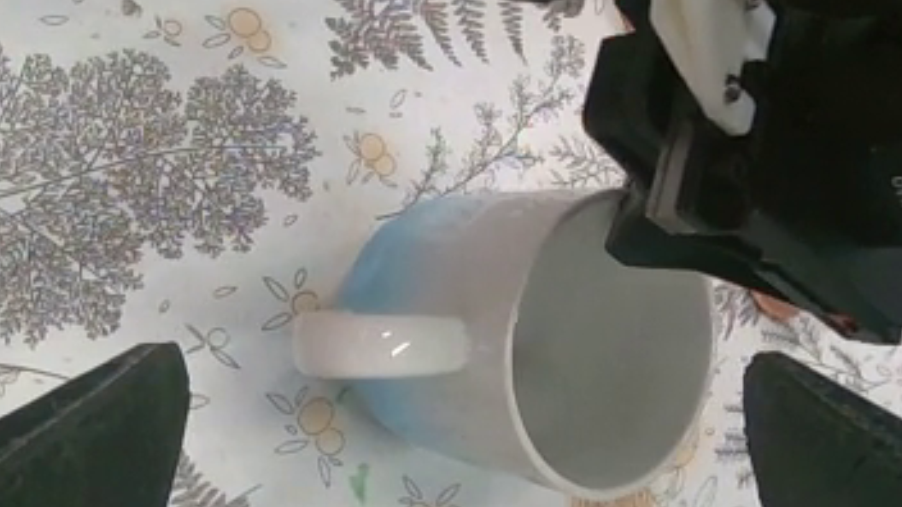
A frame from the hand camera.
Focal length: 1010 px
How far does the arm still need to advance before the fingertips are even with the white mug @ (488,331)? In cm, please. Return JSON. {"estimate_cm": 6.7}
